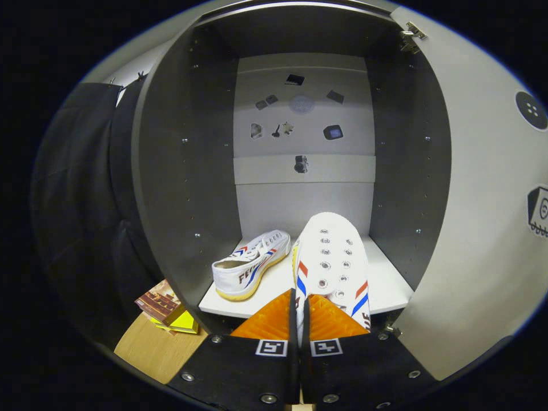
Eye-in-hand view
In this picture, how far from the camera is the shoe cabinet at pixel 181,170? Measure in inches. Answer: 9.4 inches
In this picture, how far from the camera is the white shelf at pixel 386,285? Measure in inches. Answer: 9.6 inches
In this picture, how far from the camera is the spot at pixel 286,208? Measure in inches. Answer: 18.0 inches
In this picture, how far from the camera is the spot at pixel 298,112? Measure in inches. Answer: 15.7 inches
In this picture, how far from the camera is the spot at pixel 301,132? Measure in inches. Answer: 16.1 inches
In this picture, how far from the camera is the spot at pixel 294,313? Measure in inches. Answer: 4.0 inches
